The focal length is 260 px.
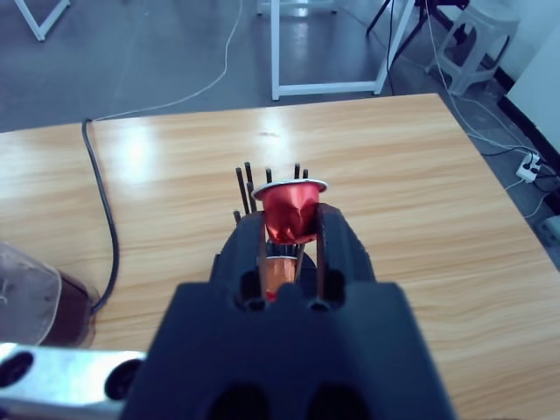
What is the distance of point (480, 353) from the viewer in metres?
0.31

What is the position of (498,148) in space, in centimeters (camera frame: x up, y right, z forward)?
(45.5, 129.5, 157.7)

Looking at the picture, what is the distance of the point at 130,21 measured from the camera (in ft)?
7.29

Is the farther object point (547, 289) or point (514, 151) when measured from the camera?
point (514, 151)

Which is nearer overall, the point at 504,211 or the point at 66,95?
the point at 504,211

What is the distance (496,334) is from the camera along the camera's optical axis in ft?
1.04

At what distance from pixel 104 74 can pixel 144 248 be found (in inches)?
83.76

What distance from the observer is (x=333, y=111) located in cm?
51.7

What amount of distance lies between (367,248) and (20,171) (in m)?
0.57

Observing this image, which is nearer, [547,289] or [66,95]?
[547,289]

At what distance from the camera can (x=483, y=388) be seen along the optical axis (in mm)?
288

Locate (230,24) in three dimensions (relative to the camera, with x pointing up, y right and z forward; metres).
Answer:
(1.724, -0.493, 2.241)

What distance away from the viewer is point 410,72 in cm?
198.1

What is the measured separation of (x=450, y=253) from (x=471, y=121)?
1796mm

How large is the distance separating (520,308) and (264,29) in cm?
263.3

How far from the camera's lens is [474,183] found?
437 mm

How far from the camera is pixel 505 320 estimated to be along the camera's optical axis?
326mm

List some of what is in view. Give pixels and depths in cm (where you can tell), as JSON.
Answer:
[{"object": "capsule rack", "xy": [241, 189]}, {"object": "red capsule", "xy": [290, 211], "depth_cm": 11.9}]
